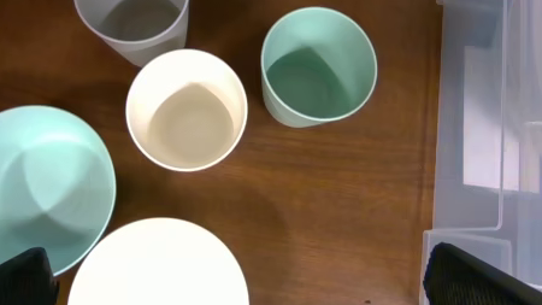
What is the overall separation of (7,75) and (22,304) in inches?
11.99

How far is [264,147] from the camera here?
0.330 m

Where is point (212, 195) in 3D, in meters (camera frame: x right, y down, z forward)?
(-0.048, 0.035, 0.320)

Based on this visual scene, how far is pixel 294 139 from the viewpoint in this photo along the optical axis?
0.334m

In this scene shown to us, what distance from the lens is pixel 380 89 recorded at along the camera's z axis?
1.142ft

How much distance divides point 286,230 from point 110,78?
0.640 feet

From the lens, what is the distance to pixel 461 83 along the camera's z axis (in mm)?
320

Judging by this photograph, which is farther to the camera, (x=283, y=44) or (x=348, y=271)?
(x=348, y=271)

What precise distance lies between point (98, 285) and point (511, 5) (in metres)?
0.324

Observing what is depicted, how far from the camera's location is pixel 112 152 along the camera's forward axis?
1.033ft

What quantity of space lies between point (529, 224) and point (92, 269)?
0.263 meters

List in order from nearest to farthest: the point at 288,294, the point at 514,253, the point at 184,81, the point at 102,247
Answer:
the point at 514,253
the point at 102,247
the point at 184,81
the point at 288,294

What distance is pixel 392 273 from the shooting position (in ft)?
1.080

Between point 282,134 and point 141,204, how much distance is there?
12.9 cm

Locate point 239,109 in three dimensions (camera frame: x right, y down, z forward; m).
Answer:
(-0.022, -0.030, 0.265)

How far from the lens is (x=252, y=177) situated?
0.326 metres

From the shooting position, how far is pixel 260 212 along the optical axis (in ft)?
1.060

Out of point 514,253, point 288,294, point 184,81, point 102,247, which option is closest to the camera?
point 514,253

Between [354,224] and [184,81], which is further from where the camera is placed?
[354,224]

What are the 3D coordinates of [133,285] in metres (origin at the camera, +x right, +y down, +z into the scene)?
(-0.104, 0.099, 0.293)

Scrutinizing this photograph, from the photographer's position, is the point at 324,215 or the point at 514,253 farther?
the point at 324,215

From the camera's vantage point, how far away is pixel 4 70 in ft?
1.027

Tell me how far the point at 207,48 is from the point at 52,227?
193 mm
